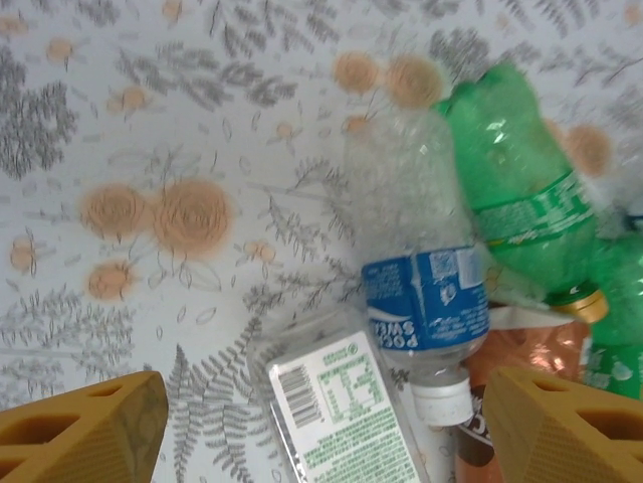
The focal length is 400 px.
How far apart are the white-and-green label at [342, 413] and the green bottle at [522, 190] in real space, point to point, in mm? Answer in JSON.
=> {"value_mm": 152}
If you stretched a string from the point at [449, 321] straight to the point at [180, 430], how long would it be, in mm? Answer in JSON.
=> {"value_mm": 154}
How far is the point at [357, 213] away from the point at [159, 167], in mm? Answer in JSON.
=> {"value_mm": 117}
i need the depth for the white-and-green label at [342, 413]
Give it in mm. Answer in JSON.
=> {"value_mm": 194}
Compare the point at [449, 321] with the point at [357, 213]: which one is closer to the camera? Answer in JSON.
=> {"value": "point at [449, 321]"}
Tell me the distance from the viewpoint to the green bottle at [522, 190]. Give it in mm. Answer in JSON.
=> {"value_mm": 216}
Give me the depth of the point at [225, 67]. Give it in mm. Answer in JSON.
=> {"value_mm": 244}
